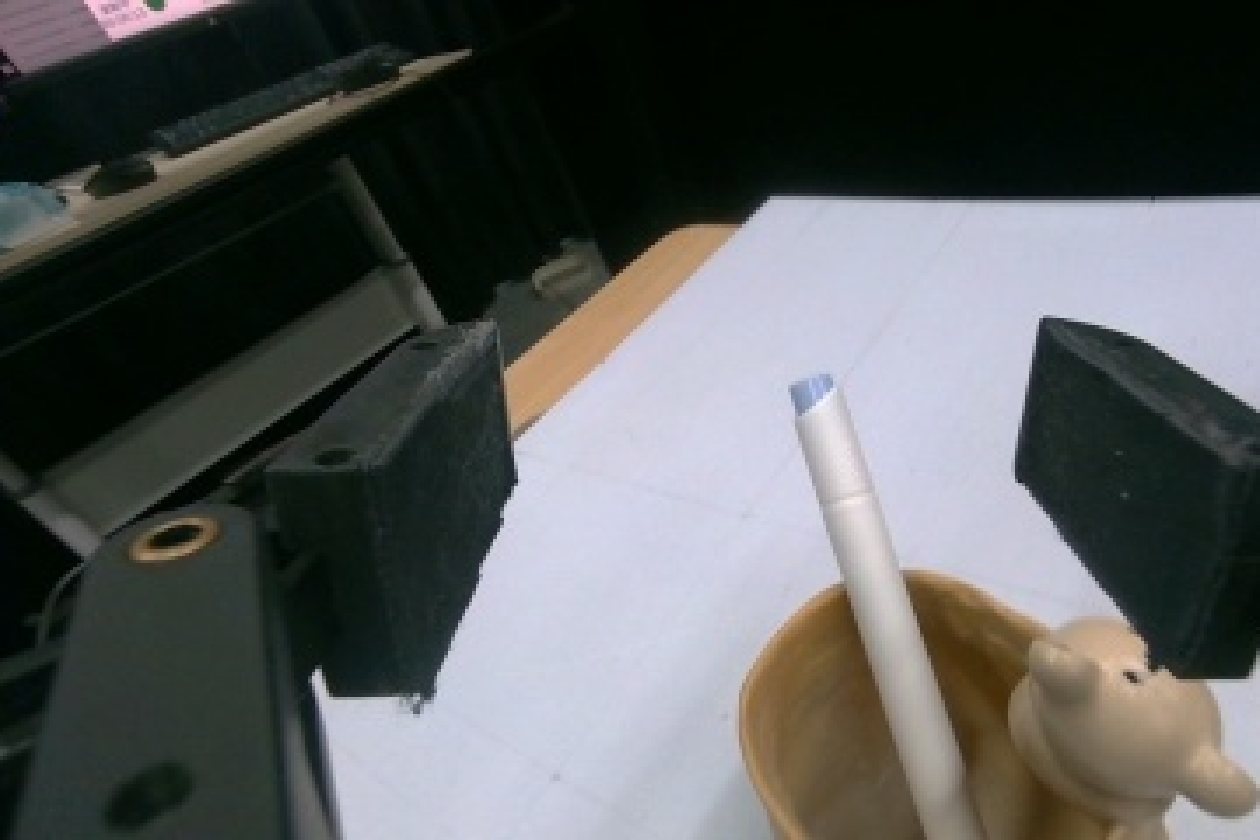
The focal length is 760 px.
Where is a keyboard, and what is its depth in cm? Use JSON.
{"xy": [236, 113], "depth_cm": 120.7}
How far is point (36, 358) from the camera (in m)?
1.204
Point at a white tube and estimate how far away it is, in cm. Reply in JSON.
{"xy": [901, 663], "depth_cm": 16.0}
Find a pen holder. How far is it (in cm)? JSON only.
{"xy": [824, 764], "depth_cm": 18.5}
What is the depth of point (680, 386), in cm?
40.0
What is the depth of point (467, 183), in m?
2.036
